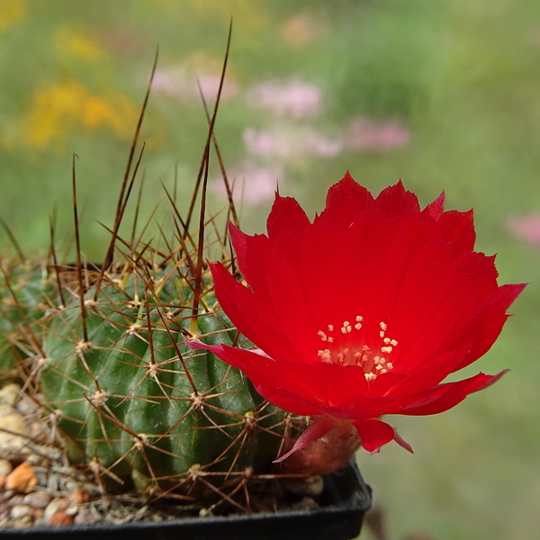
How wide does the red flower near (x=362, y=310) measure?
Options: 10.3 centimeters | 7.2 centimeters | 5.0 centimeters
Answer:
5.0 centimeters
How wide does the cactus near (x=151, y=386) measure?
Options: 4.6 centimeters | 1.9 centimeters | 7.0 centimeters | 3.0 centimeters
Answer:
4.6 centimeters
Between the cactus near (x=151, y=386) and the orange pebble near (x=22, y=479), how far is it?
Options: 1.0 centimeters | 8.8 centimeters | 4.3 centimeters | 2.1 centimeters
Answer:
4.3 centimeters
Which object, the orange pebble near (x=22, y=479) or the red petal near (x=450, y=394), has more distance to the camera?
Options: the orange pebble | the red petal
Answer:
the orange pebble
